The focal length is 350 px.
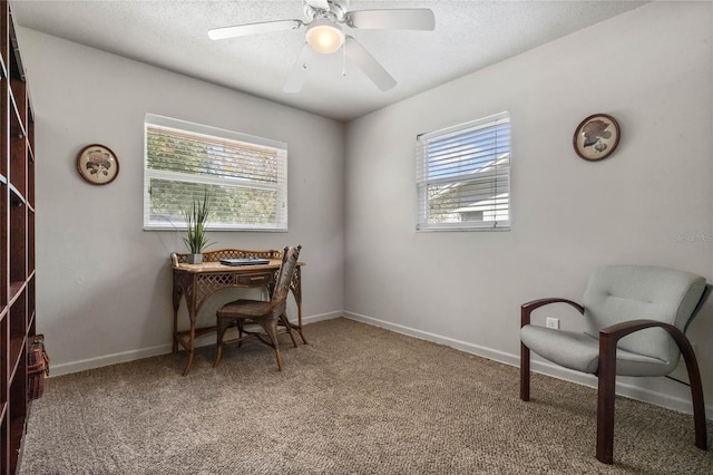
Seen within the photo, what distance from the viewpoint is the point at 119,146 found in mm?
2740

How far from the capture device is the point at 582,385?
2.34 m

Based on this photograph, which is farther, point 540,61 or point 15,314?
point 540,61

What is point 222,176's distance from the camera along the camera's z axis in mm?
3316

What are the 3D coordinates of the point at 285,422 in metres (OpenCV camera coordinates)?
(-0.38, 0.98, 1.86)

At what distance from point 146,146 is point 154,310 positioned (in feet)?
4.45

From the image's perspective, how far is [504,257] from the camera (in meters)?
2.79

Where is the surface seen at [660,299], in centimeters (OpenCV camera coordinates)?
(158, 32, 182)

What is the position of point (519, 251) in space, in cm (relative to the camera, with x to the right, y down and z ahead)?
(126, 11, 270)

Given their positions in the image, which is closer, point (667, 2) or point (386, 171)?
point (667, 2)

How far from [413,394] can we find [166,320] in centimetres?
213

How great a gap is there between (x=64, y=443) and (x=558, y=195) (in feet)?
10.6

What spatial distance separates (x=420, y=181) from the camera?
3.43 m

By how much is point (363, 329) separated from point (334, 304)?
0.63m

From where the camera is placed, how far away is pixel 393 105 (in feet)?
12.1

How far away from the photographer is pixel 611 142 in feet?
7.36

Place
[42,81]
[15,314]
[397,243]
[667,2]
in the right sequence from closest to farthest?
1. [15,314]
2. [667,2]
3. [42,81]
4. [397,243]

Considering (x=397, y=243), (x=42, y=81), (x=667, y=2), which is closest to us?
(x=667, y=2)

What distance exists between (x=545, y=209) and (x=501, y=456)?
5.63 ft

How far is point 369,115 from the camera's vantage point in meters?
3.98

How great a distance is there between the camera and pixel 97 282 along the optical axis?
2637mm

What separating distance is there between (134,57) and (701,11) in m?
3.75
